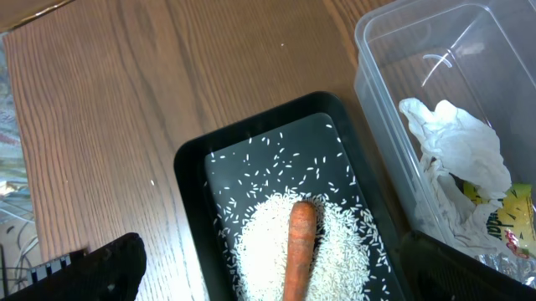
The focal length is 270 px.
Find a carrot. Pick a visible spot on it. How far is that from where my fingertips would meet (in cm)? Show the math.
Where the fingertips would meet: pixel (267, 247), depth ≈ 9.5 cm
Carrot: pixel (302, 227), depth ≈ 26.6 cm
Ahead = object depth - fingertip depth = 26.6 - 9.5 = 17.1 cm
Right of the fingertips ≈ 3.3 cm
Down from the fingertips ≈ 4.1 cm
Distance = √(ahead² + right² + down²) = √(17.1² + 3.3² + 4.1²) = 17.9 cm
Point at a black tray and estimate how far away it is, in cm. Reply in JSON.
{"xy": [207, 172], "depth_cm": 31.9}
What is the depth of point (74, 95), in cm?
37.2
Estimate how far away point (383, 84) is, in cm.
20.7
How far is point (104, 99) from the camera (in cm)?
36.3
